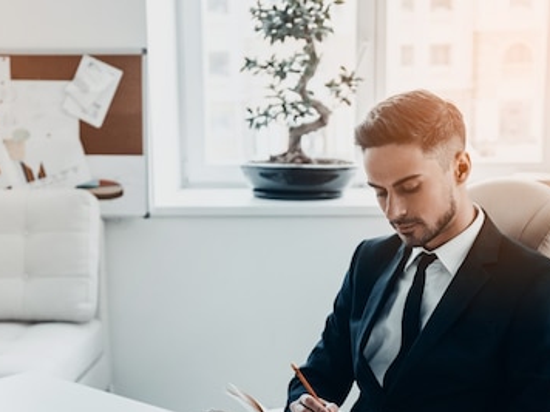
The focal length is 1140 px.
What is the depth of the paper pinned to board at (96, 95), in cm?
365.6
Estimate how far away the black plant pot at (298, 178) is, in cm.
372.1
